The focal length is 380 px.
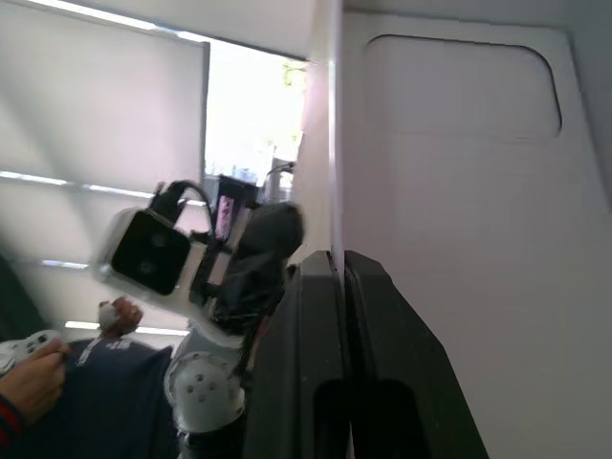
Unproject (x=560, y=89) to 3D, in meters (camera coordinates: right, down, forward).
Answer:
(0.145, -0.078, 0.210)

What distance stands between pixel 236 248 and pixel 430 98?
0.137 meters

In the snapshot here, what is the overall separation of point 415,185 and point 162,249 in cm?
14.8

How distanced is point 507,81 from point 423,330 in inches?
7.52

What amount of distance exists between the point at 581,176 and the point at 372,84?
0.118 metres

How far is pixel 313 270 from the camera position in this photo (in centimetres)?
8.1

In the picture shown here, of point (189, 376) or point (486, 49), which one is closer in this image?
point (486, 49)

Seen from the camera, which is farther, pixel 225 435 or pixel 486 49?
pixel 225 435

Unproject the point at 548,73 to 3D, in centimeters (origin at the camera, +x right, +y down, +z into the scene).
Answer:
(14.0, -8.8, 21.3)

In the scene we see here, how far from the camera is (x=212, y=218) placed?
0.846 ft

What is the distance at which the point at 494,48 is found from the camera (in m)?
0.213

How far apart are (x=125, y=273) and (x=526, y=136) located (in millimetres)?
228

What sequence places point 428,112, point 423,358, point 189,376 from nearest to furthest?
point 423,358 → point 428,112 → point 189,376

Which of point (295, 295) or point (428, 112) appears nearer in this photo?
point (295, 295)

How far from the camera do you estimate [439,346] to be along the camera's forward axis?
0.066 m

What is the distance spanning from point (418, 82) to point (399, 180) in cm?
5.6

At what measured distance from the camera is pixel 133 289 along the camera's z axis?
0.217m

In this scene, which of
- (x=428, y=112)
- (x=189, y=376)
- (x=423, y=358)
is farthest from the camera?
(x=189, y=376)

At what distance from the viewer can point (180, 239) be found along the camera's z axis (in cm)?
23.1

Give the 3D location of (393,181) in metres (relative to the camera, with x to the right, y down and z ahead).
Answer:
(0.042, -0.022, 0.175)

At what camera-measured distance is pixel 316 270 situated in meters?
0.081

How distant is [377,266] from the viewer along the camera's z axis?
0.082m

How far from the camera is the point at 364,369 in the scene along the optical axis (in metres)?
0.063
